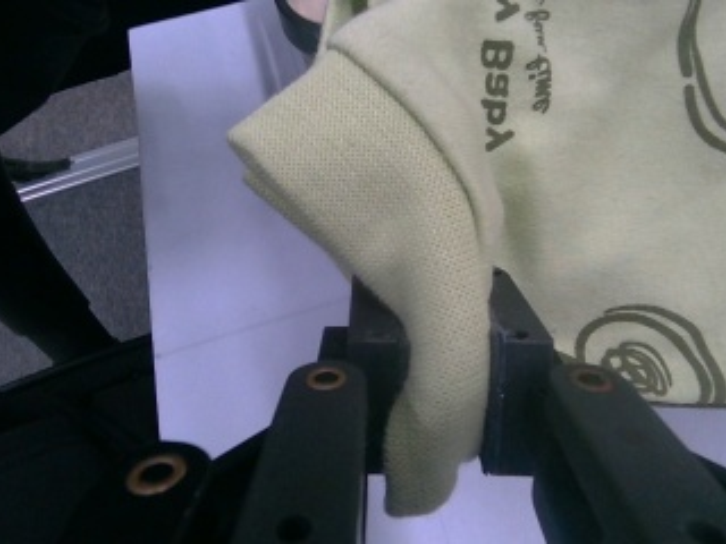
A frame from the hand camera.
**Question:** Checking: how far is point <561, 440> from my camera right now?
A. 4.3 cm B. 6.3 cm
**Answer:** B

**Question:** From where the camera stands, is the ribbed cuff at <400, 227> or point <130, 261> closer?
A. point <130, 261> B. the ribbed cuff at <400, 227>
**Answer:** B

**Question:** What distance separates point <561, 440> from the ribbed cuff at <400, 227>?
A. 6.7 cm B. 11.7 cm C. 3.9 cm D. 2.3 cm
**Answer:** C

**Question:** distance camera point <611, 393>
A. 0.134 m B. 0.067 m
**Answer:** B

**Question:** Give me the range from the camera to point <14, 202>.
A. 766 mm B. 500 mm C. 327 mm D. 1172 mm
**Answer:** C

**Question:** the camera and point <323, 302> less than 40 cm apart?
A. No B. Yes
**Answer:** B

